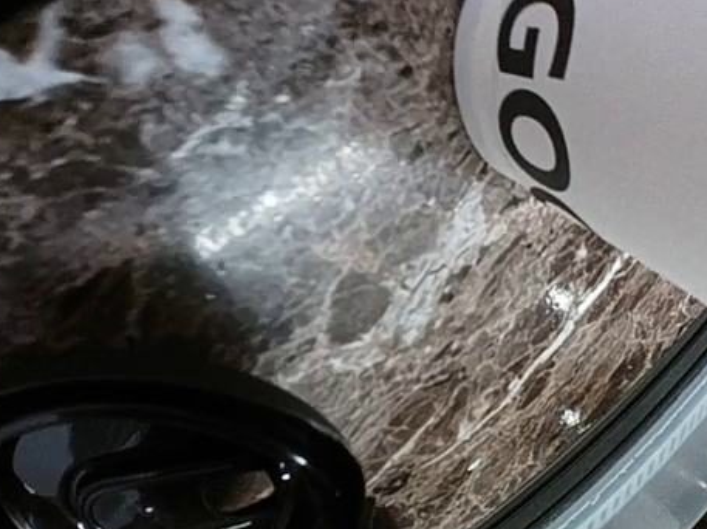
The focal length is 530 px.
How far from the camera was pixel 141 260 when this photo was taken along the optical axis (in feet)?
0.290

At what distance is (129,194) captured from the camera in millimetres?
83

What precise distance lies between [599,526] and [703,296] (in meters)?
0.275

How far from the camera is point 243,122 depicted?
88mm

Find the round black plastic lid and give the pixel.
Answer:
(132, 509)

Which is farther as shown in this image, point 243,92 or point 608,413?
point 608,413

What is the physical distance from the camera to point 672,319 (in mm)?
210

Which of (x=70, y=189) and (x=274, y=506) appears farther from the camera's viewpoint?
(x=274, y=506)

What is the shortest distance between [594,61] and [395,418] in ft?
0.334

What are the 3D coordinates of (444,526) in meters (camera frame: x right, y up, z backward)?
(0.034, -0.097, -0.179)

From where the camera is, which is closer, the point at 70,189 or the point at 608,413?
the point at 70,189

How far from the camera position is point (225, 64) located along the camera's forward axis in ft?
0.269

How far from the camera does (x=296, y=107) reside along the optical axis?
9.1 centimetres

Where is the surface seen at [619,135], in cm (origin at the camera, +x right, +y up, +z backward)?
(3.9, 1.8, -6.9)

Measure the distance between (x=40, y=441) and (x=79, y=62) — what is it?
0.070 m

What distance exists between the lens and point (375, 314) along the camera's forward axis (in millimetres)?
119

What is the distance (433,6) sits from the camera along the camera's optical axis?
9.6 centimetres

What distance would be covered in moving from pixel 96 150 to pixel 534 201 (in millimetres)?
103
